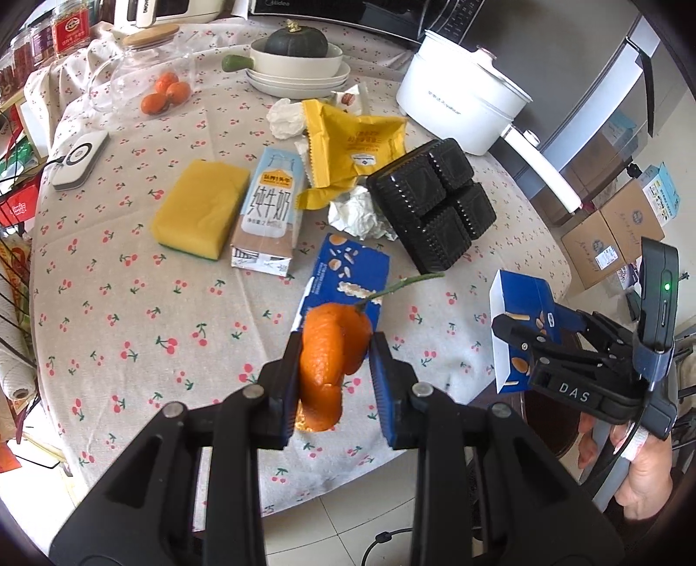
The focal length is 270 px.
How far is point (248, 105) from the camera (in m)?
0.313
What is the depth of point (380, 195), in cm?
22.5
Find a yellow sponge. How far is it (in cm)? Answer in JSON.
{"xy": [202, 209], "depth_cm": 19.0}
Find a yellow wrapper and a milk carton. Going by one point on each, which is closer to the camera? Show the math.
Yellow wrapper: pixel (352, 147), depth ≈ 22.8 cm
Milk carton: pixel (272, 209), depth ≈ 20.1 cm
Compare the depths: 20.1 < 22.8
Closer to the camera: milk carton
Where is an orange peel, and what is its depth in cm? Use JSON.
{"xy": [326, 361], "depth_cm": 9.1}
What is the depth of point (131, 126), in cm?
24.3
